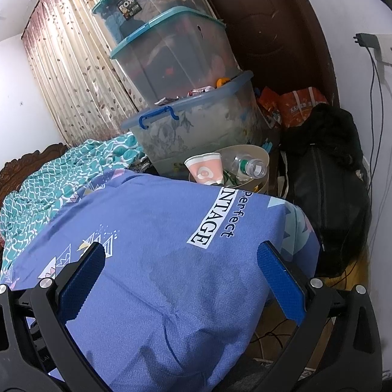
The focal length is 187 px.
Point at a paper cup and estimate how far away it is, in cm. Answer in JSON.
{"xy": [206, 170], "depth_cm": 42.6}
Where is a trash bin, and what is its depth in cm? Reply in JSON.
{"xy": [261, 152], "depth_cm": 45.6}
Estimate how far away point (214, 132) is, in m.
0.551
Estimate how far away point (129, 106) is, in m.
1.422
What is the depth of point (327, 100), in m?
0.756
